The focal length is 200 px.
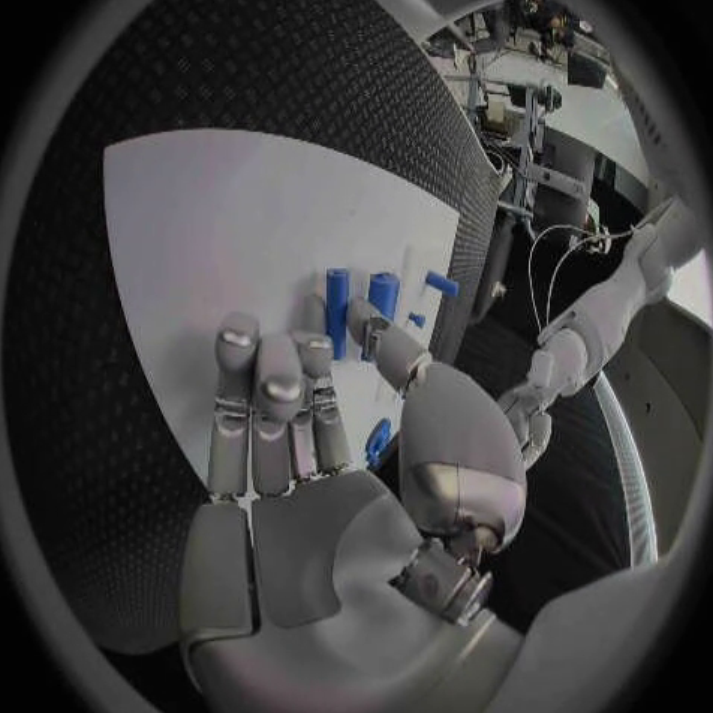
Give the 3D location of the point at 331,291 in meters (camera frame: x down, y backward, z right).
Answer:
(-0.035, -0.130, -0.016)

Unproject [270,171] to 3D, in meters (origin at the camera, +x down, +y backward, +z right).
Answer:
(-0.077, -0.082, -0.045)

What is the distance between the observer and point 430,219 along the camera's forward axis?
212 mm

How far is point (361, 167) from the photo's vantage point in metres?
0.121

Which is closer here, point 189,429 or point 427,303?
point 189,429

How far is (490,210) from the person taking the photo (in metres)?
0.434

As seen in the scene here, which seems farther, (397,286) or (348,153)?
(397,286)

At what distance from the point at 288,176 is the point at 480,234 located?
50.5 centimetres

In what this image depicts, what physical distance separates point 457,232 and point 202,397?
38.5cm

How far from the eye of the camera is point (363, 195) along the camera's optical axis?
0.433ft

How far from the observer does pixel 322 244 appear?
0.125 meters

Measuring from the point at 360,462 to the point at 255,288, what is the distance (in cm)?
29.5

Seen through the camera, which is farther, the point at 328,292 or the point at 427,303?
the point at 427,303

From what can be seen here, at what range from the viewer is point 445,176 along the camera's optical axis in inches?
8.22

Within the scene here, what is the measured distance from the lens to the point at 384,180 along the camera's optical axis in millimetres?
141

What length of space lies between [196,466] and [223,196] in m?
0.138

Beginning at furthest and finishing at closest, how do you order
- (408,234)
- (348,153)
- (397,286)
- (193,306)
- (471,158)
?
(471,158), (408,234), (397,286), (348,153), (193,306)

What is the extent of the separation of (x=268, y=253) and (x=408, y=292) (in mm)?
166

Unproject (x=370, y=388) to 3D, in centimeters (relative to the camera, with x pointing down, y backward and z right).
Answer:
(3.3, -25.3, 1.8)

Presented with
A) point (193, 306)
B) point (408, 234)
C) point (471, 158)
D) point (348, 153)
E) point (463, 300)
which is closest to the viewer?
point (193, 306)

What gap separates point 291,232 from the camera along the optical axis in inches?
4.15

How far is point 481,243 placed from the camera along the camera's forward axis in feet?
1.503
